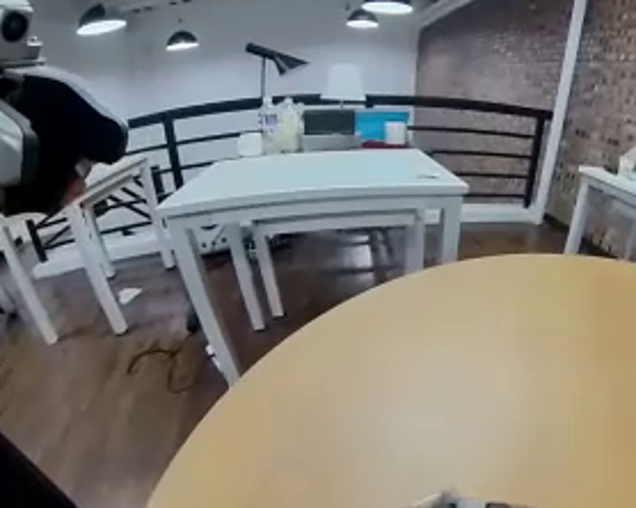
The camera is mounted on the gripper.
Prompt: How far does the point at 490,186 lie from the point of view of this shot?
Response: That's 296.9 cm.

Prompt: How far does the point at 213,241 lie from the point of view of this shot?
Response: That's 260.8 cm.

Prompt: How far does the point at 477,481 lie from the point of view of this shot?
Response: That's 19.2 cm.

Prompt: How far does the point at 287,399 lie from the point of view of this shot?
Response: That's 31.0 cm.

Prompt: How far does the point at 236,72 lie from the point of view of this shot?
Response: That's 581.8 cm.

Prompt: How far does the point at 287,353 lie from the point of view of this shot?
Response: That's 36.9 cm.

